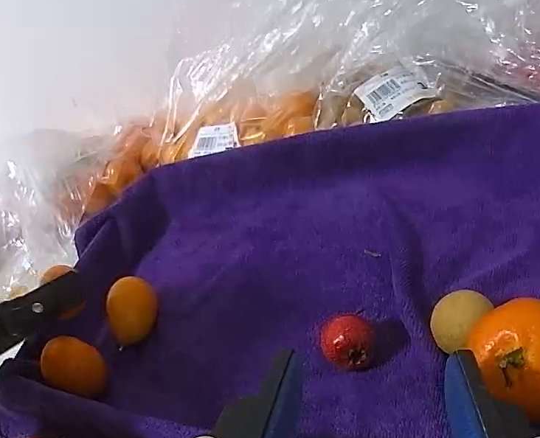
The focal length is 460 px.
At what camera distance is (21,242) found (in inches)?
15.93

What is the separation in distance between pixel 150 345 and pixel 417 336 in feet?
0.506

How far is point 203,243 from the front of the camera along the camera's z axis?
311mm

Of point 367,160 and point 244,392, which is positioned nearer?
point 244,392

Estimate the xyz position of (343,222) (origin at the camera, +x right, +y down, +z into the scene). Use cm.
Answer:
(4.2, 0.2, 26.2)

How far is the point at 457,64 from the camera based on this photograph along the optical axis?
27.4 cm

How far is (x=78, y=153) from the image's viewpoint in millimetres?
429

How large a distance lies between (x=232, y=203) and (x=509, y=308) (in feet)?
0.763

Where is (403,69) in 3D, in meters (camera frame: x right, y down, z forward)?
(0.095, -0.112, 0.313)

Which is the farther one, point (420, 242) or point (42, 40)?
point (42, 40)

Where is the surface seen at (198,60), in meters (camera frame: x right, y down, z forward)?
(-0.073, -0.151, 0.419)

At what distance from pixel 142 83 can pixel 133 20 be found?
7.7cm

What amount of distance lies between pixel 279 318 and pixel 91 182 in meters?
0.286

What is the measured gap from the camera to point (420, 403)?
0.155 m

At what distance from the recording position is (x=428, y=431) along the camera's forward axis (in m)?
0.144

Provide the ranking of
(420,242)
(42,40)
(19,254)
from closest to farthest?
(420,242) < (19,254) < (42,40)

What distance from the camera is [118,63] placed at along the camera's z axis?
0.500m

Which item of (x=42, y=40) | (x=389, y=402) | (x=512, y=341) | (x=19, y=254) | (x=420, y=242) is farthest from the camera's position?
(x=42, y=40)

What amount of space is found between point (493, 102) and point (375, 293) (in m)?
0.150

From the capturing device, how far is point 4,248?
1.318ft

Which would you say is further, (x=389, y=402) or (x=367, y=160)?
(x=367, y=160)

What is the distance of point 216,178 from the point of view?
33.7cm

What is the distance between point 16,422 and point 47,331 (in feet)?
0.210
